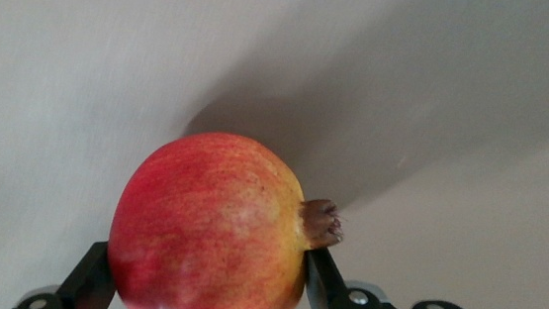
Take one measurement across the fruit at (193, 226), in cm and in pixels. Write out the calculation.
Real size ≈ 7.3 cm
Endpoints: (128, 183), (298, 298)
Apparent size = √((298 − 128)² + (298 − 183)²) = 205 px
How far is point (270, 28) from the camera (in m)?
0.16
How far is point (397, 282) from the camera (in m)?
0.20
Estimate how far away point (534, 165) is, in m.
0.17
